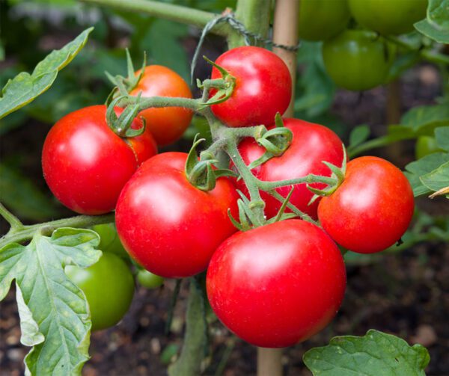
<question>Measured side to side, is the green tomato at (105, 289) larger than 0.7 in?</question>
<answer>yes</answer>
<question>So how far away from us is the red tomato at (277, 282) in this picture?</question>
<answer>17.5 in</answer>
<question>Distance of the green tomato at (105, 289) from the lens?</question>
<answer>22.4 in</answer>
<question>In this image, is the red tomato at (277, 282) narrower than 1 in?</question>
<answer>no</answer>
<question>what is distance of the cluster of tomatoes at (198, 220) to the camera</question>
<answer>18.5 in</answer>
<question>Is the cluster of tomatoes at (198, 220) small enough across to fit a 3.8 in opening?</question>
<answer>no</answer>
